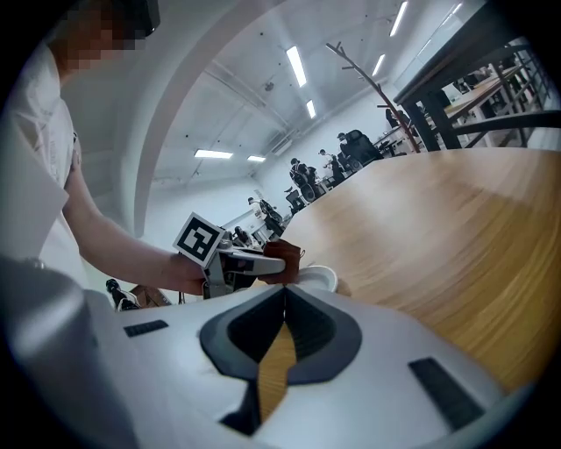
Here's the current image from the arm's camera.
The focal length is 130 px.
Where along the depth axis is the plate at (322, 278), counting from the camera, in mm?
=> Approx. 226 millimetres
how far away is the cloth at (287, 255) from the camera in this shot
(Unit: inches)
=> Approx. 10 inches
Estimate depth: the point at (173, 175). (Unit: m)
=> Approx. 2.68 metres
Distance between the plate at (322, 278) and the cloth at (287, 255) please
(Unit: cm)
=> Approx. 8 centimetres
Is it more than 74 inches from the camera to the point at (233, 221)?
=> Yes
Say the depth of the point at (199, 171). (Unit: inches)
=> Approx. 129 inches
